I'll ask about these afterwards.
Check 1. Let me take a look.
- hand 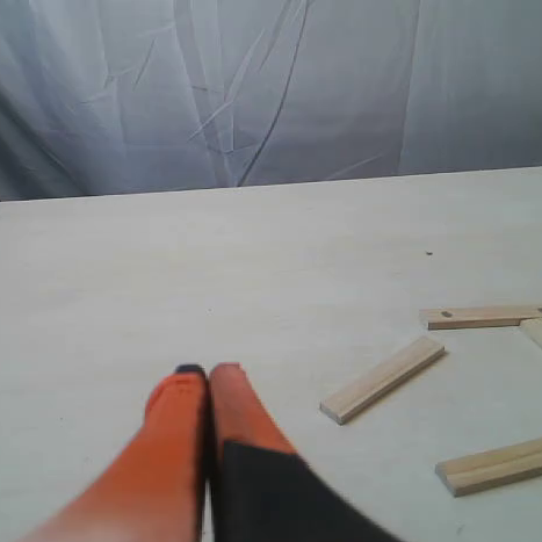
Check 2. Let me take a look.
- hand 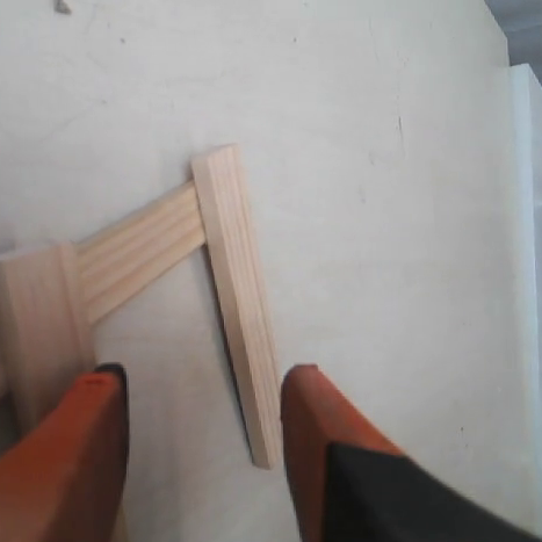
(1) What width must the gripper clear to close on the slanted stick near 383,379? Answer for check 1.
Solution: 19 mm
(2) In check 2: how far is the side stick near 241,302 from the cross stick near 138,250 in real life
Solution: 46 mm
